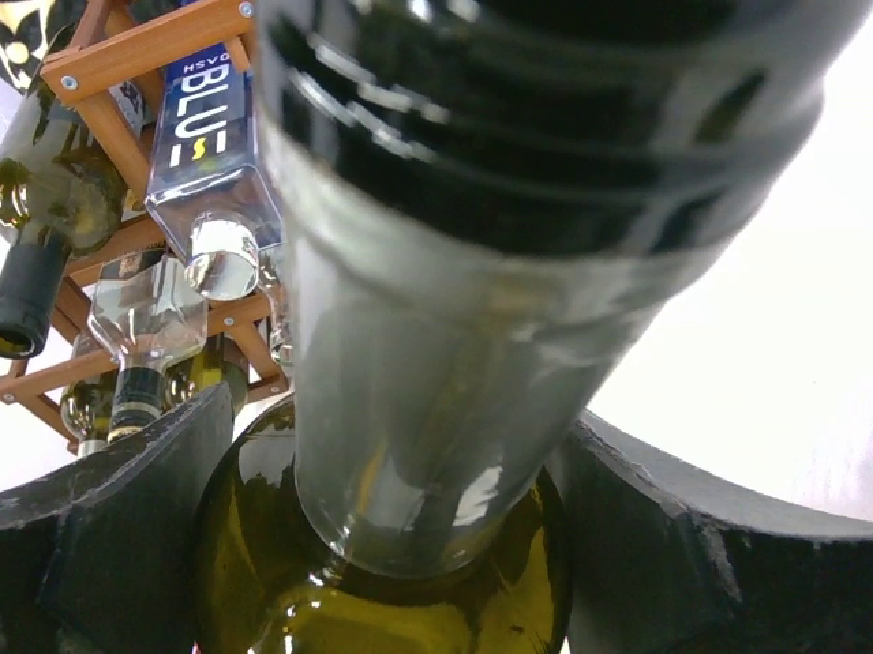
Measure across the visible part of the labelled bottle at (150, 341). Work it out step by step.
Real span ≈ 6.8 cm
Edges: (105, 349), (206, 332)
Apparent span = √((206 − 105)² + (349 − 332)²) = 102 px
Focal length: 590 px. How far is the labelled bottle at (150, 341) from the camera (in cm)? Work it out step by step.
Depth = focal length × real span ÷ apparent span = 590 × 6.8 ÷ 102 = 39.3 cm
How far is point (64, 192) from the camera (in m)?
0.34
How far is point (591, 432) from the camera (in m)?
0.11
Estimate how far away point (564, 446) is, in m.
0.12
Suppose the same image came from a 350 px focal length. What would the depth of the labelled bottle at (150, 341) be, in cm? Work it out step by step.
Depth = focal length × real span ÷ apparent span = 350 × 6.8 ÷ 102 = 23.3 cm
